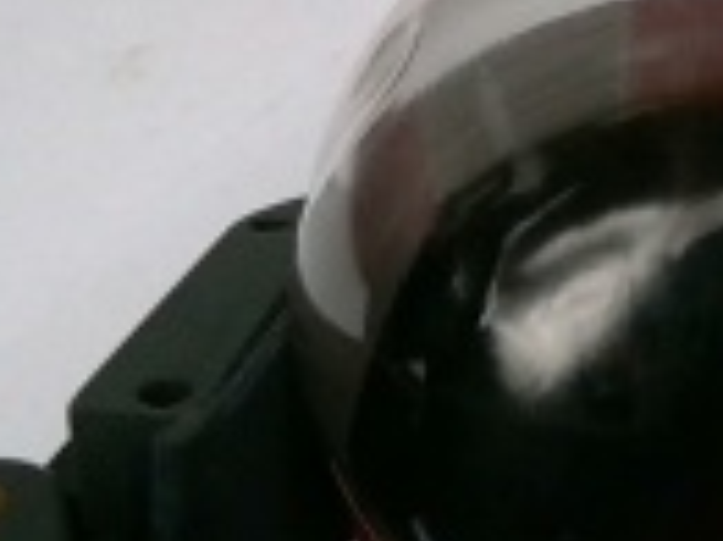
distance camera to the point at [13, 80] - 26.9 cm
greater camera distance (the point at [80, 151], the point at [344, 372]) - the point at [80, 151]
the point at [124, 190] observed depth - 24.6 cm
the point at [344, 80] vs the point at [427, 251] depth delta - 18.2 cm
